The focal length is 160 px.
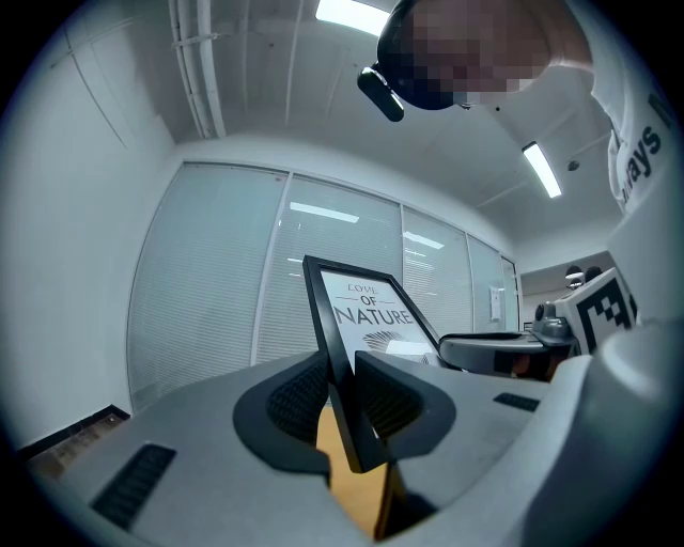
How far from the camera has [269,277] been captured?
106.6 centimetres

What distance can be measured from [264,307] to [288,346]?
1.032ft

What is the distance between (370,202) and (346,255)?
63.2 cm

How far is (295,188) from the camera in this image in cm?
126.9

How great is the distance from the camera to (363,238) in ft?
4.48

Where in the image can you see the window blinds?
(213, 278)

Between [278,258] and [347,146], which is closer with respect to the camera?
[278,258]

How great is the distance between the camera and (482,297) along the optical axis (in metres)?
1.78

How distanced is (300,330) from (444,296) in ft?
4.74

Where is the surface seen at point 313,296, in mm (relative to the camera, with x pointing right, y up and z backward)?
(-26, -20, -136)

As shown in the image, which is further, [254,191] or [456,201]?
[456,201]

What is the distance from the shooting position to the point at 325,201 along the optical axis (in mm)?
1331

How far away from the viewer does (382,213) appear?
1.50 m

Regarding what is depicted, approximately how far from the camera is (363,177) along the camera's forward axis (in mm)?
1530

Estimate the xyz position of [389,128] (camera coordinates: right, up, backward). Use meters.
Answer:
(0.598, 1.891, -1.632)

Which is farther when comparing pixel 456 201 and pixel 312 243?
pixel 456 201

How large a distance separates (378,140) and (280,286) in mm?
2146

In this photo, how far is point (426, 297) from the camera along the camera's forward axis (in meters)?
1.45
